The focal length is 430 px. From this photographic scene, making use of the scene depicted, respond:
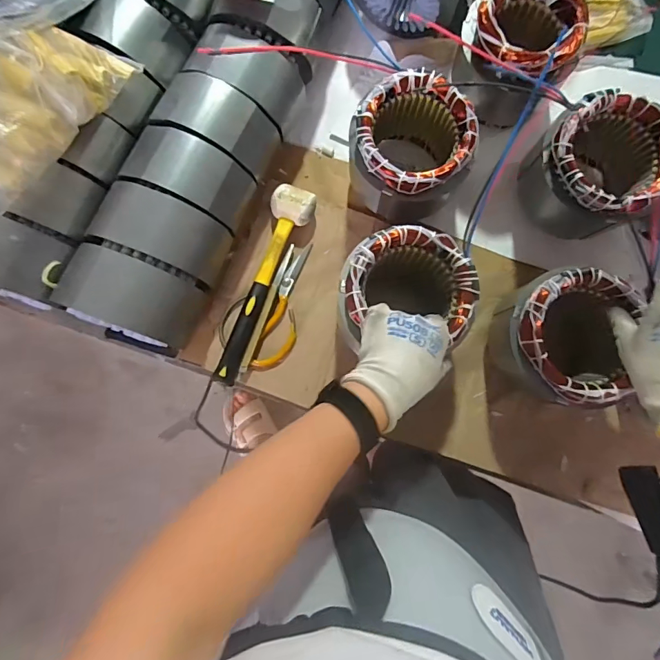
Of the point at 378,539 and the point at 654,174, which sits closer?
the point at 378,539

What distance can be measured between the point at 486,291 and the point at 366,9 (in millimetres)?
458

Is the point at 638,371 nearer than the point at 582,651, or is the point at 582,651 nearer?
the point at 638,371

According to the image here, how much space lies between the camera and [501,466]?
57.8 cm

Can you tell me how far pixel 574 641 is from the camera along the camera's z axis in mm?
1192

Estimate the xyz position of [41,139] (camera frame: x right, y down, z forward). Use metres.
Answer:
(-0.298, -0.202, 0.451)

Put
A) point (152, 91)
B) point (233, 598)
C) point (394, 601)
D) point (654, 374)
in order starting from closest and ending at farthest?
point (233, 598)
point (394, 601)
point (654, 374)
point (152, 91)

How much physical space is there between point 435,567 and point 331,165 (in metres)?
0.532

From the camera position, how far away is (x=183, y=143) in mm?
497

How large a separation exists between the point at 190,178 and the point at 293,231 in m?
0.163

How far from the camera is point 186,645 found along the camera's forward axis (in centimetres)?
24.4

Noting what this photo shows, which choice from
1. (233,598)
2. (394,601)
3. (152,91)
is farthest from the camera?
(152,91)

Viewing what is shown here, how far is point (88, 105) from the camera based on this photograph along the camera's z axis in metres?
0.467

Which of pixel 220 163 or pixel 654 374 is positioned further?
pixel 220 163

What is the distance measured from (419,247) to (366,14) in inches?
15.93

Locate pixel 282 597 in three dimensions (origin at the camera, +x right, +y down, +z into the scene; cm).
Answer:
(-3.5, 20.4, 36.4)

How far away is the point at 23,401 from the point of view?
4.783 feet

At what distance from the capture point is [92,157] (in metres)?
0.517

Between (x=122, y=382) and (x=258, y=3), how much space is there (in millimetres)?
1392

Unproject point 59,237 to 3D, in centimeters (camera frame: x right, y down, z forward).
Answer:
(-31.8, -11.4, 52.5)

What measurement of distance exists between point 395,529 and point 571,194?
40.4 centimetres

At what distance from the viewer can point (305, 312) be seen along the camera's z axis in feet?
2.023

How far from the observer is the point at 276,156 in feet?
2.071
